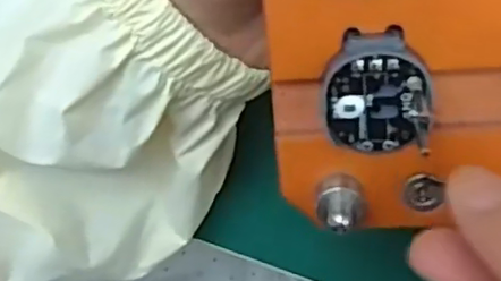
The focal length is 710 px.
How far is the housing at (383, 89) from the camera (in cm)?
17.0
